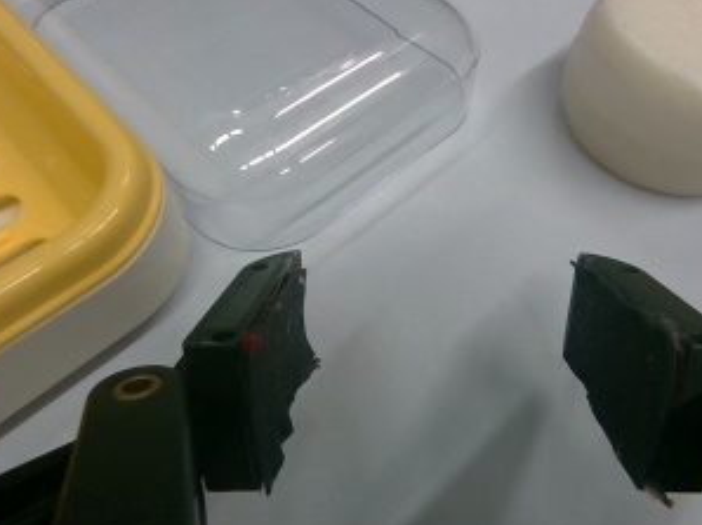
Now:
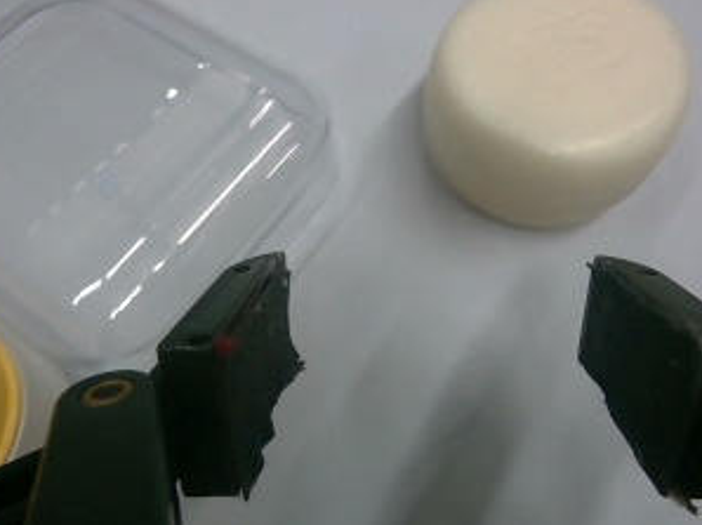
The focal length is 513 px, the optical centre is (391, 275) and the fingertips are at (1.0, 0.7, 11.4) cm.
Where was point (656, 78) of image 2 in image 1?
out of view
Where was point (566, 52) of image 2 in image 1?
out of view
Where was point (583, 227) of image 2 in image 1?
out of view
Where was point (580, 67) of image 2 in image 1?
out of view
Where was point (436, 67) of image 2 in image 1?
[598, 10]
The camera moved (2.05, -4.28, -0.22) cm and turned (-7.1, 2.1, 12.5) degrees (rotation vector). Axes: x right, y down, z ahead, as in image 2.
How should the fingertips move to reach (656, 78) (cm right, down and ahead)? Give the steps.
Match in image 1: out of view, so can't triangulate
Depth by eye ≈ 12.0 cm
Right of the camera = (x - centre x) × depth / focal length = (656 - 391) × 12.0 / 513 = 6.2 cm
Down from the camera = (y - centre y) × depth / focal length = (78 - 275) × 12.0 / 513 = -4.6 cm
Offset = (right, down, depth) - fingertips = (6.2, -4.6, 12.0) - (1.0, 0.7, 11.4) = (5.2, -5.3, 0.6) cm
Between the fingers? no
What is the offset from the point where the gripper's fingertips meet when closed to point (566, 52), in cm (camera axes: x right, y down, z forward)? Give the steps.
Match in image 1: out of view, so can't triangulate
Depth by eye ≈ 12.2 cm
Right of the camera = (x - centre x) × depth / focal length = (566 - 391) × 12.2 / 513 = 4.2 cm
Down from the camera = (y - centre y) × depth / focal length = (52 - 275) × 12.2 / 513 = -5.3 cm
Offset = (right, down, depth) - fingertips = (4.2, -5.3, 12.2) - (1.0, 0.7, 11.4) = (3.2, -6.0, 0.8) cm
Between the fingers? no
